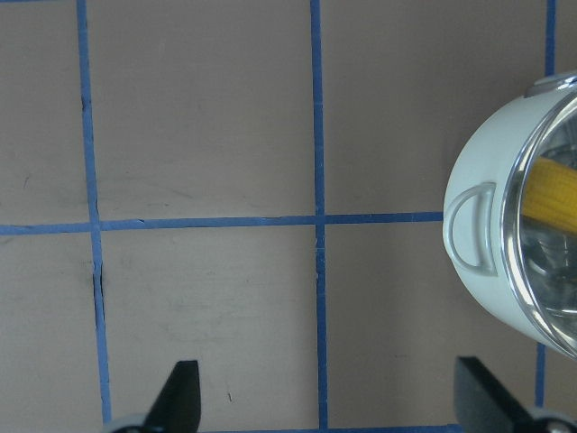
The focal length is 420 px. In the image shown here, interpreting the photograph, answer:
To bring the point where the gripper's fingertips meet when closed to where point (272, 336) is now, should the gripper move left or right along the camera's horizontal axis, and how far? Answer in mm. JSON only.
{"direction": "left", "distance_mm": 33}

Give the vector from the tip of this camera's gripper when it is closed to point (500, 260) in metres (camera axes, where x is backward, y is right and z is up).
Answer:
(-0.147, 0.142, 0.026)

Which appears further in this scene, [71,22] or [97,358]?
[97,358]

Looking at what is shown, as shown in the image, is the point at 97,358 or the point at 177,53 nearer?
the point at 177,53

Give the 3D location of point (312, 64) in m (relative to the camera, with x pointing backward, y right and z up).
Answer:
(-0.428, 0.020, 0.155)

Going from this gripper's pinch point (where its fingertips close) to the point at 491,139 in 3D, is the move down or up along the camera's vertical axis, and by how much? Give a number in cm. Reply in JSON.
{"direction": "up", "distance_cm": 12.3}

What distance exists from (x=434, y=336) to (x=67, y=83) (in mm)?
470

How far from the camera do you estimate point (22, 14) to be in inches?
16.68

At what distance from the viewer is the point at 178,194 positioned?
0.439 m

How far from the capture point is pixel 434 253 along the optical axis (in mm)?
444

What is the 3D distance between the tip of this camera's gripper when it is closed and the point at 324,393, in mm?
327

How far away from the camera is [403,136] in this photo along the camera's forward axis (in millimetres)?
434

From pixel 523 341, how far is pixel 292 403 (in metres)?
0.260

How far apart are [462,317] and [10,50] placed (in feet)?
1.807

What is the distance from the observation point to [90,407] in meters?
0.459

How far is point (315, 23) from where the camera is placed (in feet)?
1.392

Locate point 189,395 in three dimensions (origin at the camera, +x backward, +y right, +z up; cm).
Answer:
(-13.1, -3.2, -5.6)

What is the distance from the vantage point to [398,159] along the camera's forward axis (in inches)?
17.15

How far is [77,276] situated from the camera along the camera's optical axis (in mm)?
446

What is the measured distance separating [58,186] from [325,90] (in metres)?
0.298

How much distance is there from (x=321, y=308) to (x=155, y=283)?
0.590ft

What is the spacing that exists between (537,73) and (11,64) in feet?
1.782

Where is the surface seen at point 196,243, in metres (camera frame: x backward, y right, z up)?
(-0.443, -0.101, -0.029)

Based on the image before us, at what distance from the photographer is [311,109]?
43.2 centimetres
